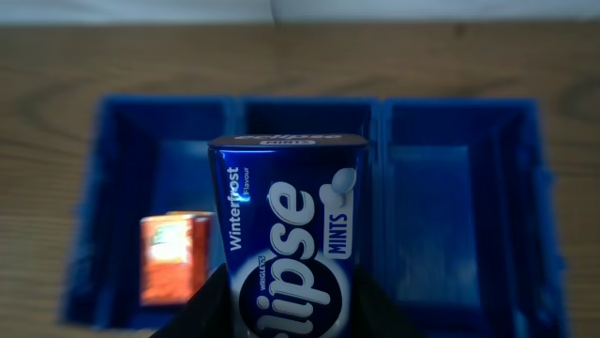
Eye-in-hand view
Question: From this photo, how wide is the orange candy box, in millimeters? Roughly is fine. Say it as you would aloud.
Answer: Fifty millimetres.

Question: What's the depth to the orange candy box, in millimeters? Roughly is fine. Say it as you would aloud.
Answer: Two hundred twenty-six millimetres.

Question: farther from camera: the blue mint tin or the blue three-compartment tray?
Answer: The blue three-compartment tray.

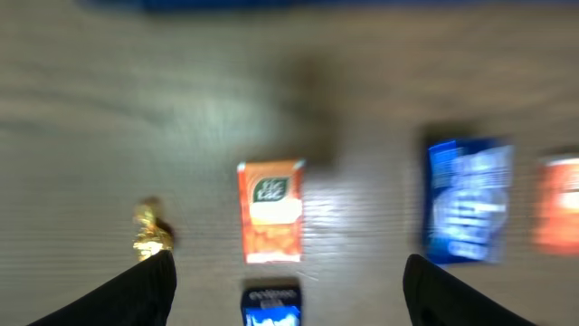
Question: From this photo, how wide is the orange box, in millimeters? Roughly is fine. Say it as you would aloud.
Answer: Thirty-five millimetres.

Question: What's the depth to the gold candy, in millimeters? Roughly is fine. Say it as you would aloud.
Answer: One hundred seventy-nine millimetres.

